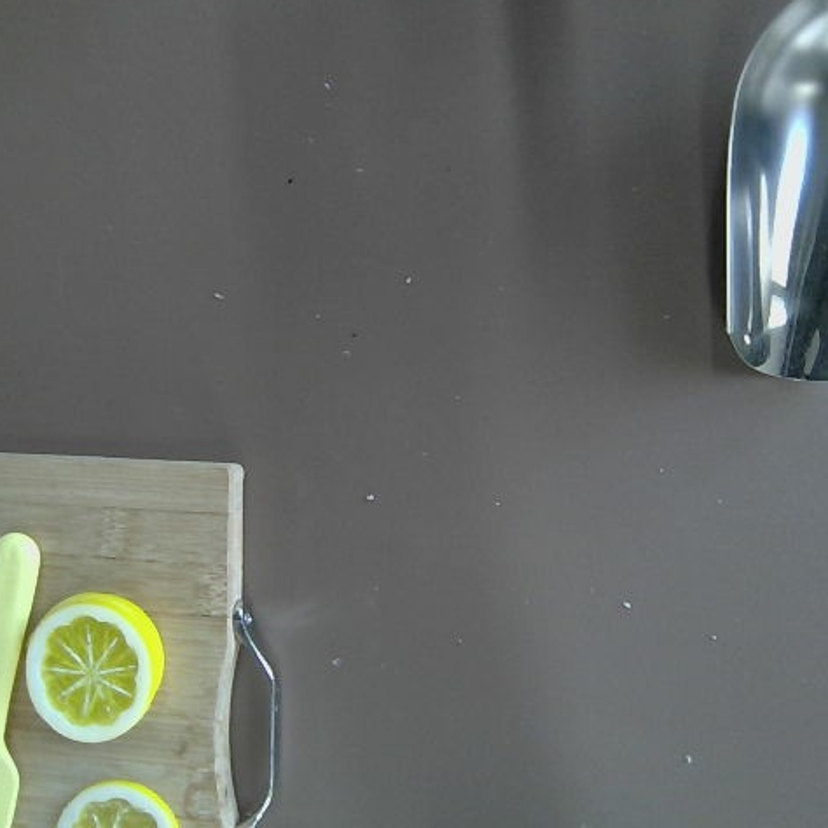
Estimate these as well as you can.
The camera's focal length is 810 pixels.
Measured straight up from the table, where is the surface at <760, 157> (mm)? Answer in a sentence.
Relative to the table, the height of the surface at <760, 157> is 24 millimeters.

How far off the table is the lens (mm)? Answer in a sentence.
The lens's height over the table is 348 millimeters.

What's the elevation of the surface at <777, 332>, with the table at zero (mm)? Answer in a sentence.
Relative to the table, the height of the surface at <777, 332> is 15 millimeters.

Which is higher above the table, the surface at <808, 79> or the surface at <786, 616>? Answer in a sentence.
Of the surface at <808, 79> and the surface at <786, 616>, the surface at <808, 79> is higher.

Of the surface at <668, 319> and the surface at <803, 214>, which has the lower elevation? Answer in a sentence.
The one that's lower is the surface at <668, 319>.

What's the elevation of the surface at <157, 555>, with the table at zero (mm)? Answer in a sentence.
Measured up from the table, the surface at <157, 555> is at 15 millimeters.

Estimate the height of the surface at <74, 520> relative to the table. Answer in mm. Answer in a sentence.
Relative to the table, the height of the surface at <74, 520> is 15 millimeters.

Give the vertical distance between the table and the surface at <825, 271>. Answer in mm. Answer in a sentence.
The surface at <825, 271> is 23 millimeters above the table.

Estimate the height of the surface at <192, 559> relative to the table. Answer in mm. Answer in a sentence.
Relative to the table, the height of the surface at <192, 559> is 15 millimeters.

